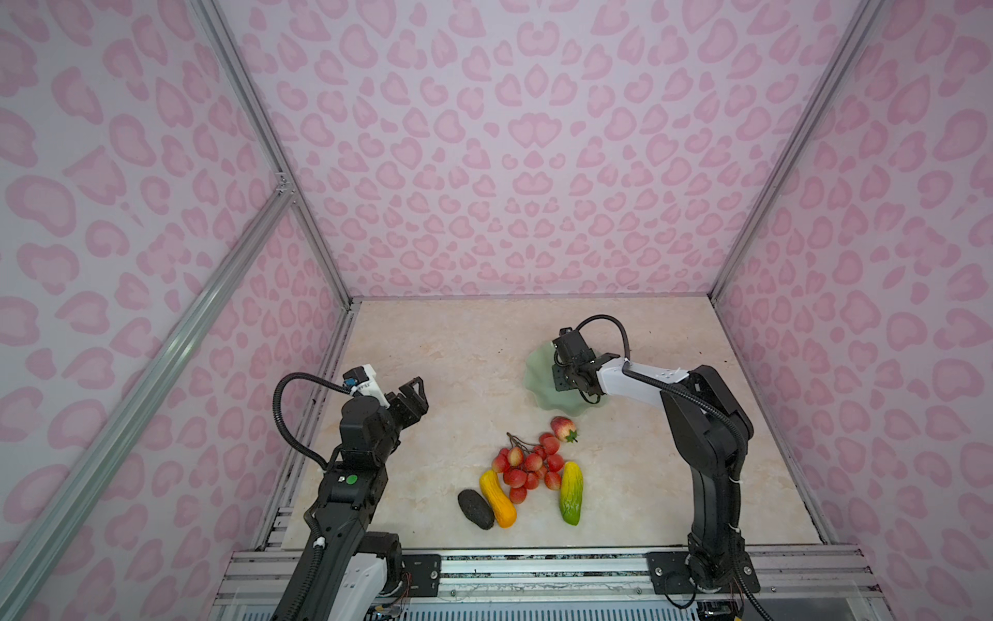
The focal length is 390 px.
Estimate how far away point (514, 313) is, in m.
1.198
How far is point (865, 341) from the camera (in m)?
0.765
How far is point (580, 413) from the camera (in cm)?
90.4
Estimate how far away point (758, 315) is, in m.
1.079
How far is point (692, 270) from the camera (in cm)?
120.4
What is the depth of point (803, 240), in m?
0.911
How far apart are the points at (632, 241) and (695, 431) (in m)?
0.718
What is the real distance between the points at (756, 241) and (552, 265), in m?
0.566
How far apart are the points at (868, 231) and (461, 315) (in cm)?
97.0
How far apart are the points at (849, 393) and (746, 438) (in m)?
0.443
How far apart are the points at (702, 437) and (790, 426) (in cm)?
62.5
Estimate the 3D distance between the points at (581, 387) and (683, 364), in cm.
45.1
